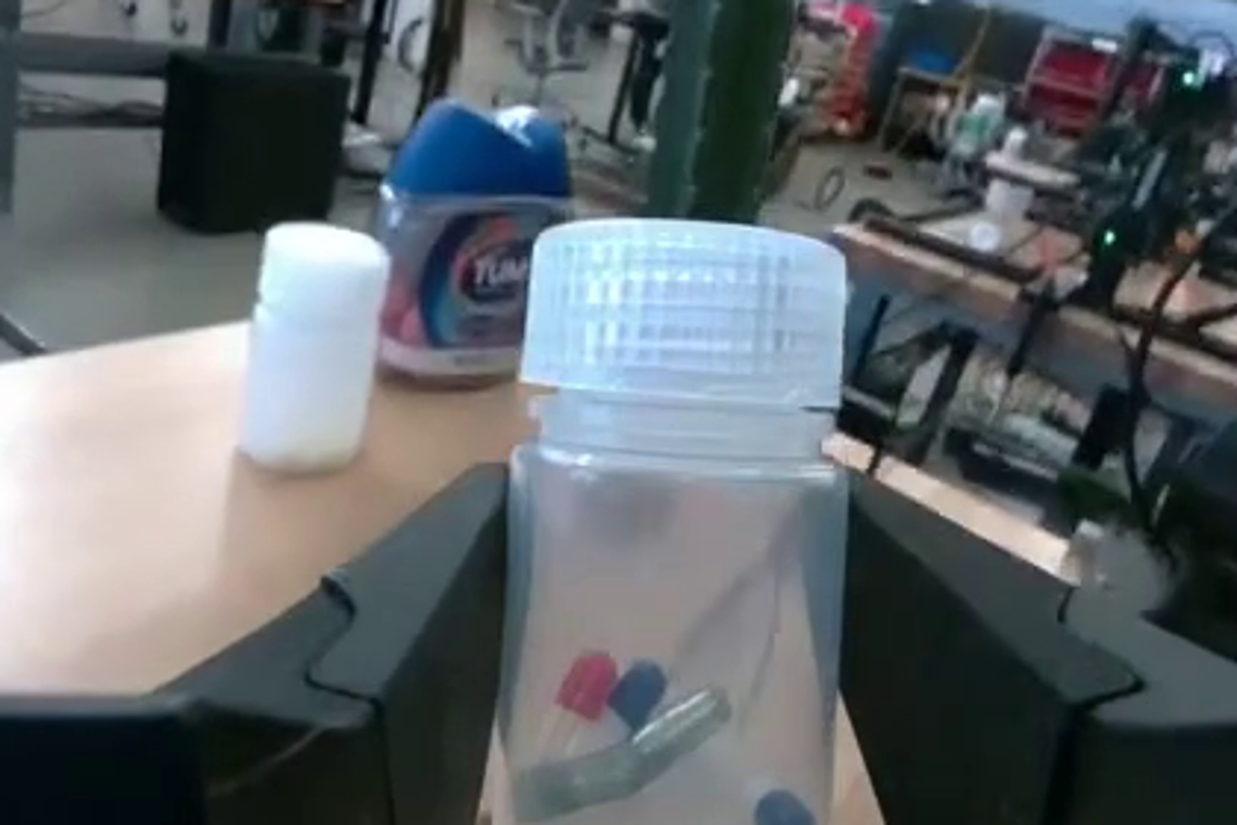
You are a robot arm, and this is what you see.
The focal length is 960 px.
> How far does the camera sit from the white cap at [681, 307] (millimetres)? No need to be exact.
93 millimetres
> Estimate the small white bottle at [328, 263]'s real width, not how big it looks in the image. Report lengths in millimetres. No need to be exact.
32 millimetres
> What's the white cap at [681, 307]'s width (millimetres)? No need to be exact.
17 millimetres
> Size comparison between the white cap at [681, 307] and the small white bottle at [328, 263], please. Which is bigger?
The small white bottle
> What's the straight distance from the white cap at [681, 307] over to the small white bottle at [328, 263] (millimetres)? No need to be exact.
167 millimetres
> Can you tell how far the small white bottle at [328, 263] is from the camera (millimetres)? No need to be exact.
241 millimetres
